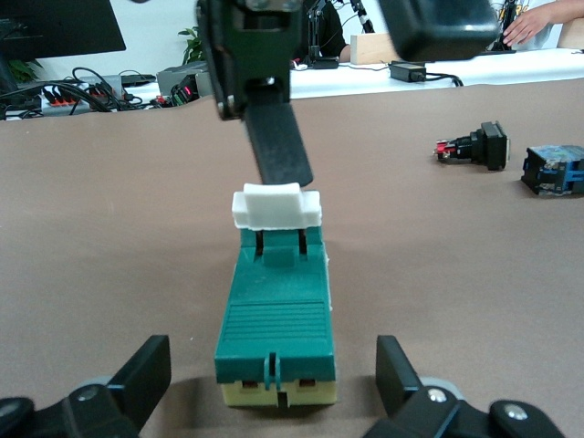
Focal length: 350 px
Operator: Say the depth of the spot at pixel <134, 221>. No need to be exact.
Robot: 28 centimeters
Operator: i need the depth for the load switch at pixel <276, 315>
No need to be exact.
Robot: 14 centimeters
Operator: What's the camera depth reading for the spot at pixel <119, 340>? No need to be exact.
Robot: 17 centimeters
Operator: Is the spot at pixel <483, 93> at a shallower depth than the spot at pixel <90, 411>? (yes/no)
Robot: no
Operator: How far into the scene is the spot at pixel <499, 170>, counting from the camera? No need to be exact.
Robot: 33 centimeters
Operator: camera to the spot at pixel <184, 214> distance pls
No need to be exact.
Robot: 29 centimeters
